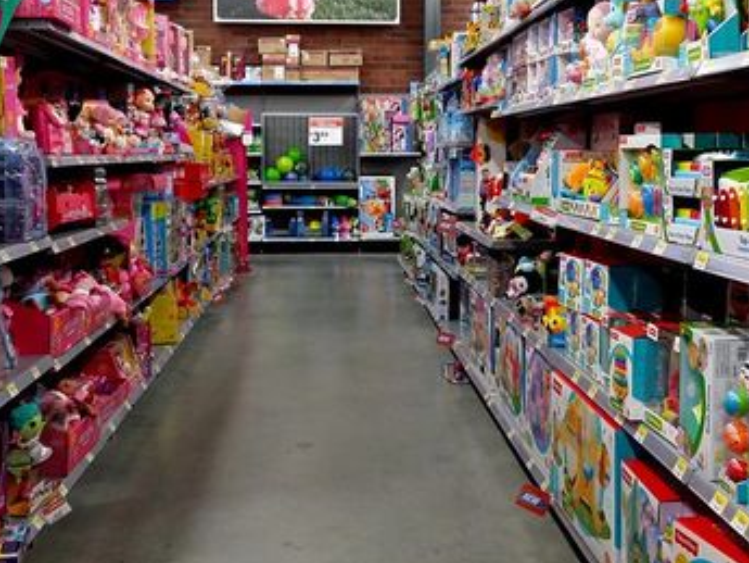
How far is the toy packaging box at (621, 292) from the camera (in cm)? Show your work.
Endpoints: (581, 288), (659, 288)
Real size ~ 24.0 cm
Size in pixels = 659 - 581 = 78 px
Focal length ~ 900 px
Distance from the camera = focal length * real size / size in pixels = 900 * 24.0 / 78 = 276.9 cm
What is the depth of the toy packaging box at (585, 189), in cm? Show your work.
Endpoints: (585, 150), (585, 217)
Real size ~ 23.3 cm
Size in pixels = 217 - 150 = 67 px
Distance from the camera = focal length * real size / size in pixels = 900 * 23.3 / 67 = 313.0 cm
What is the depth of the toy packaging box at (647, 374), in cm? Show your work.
Endpoints: (645, 320), (629, 421)
Real size ~ 26.9 cm
Size in pixels = sqrt((645 - 629)**2 + (421 - 320)**2) = 102 px
Distance from the camera = focal length * real size / size in pixels = 900 * 26.9 / 102 = 237.4 cm
